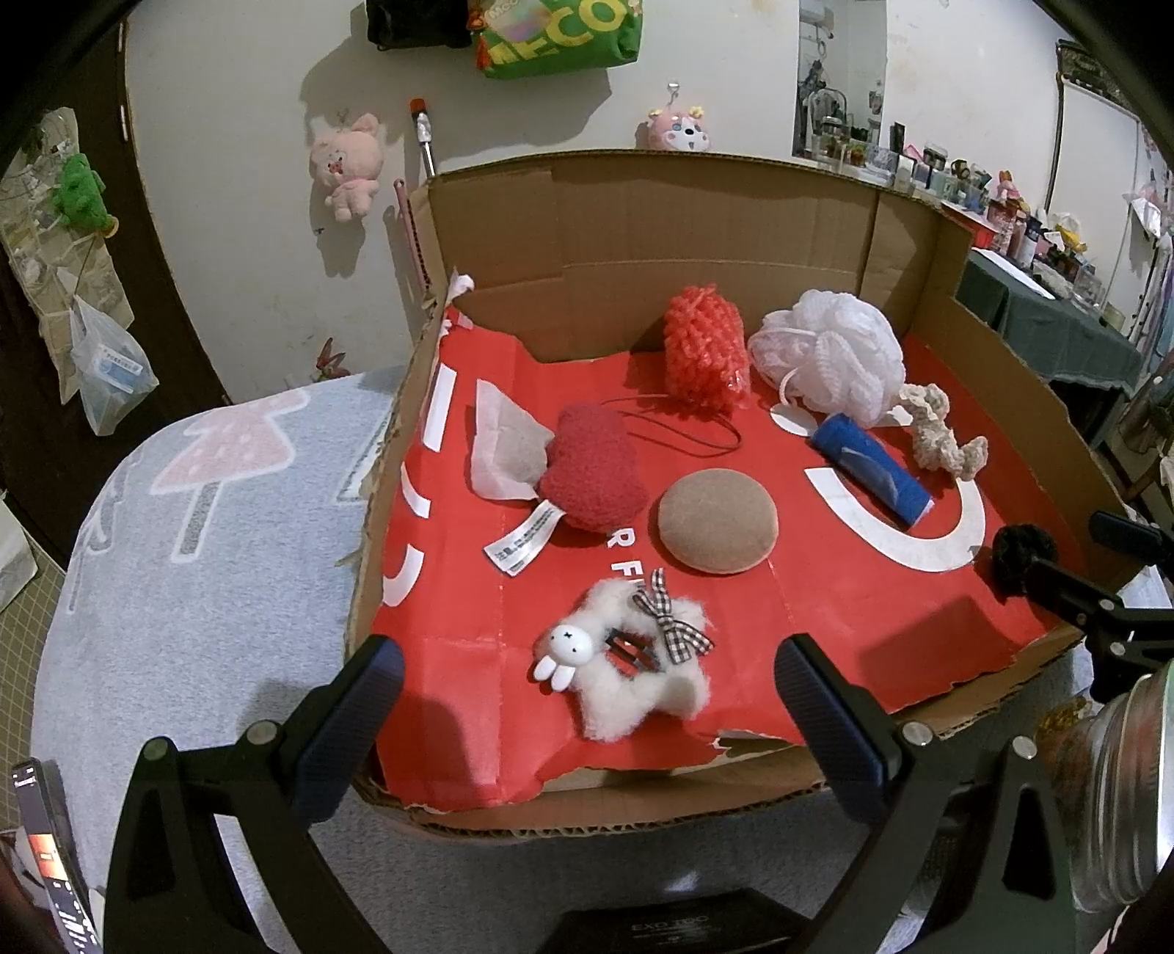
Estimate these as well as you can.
A person stands opposite the camera, facing it. Is 'reach right from the pale pouch' the right advice for getting the cream scrunchie?
1. yes
2. no
=> 2
To crop the cream scrunchie out of this picture while leaving the red plush in, which edge, right or left, should the crop come from?
1. left
2. right
=> 2
Suppose a haze effect is added that grows stronger toward the top of the picture; which of the white loofah or the white bunny toy looks hazier?
1. the white bunny toy
2. the white loofah
=> 2
For a person facing the camera, which one is on their left, the white loofah or the pale pouch?
1. the white loofah
2. the pale pouch
=> 1
Seen from the camera, in which direction would pushing the white loofah sideways never bring it nearer to the white bunny toy: right or left?
1. left
2. right
=> 2
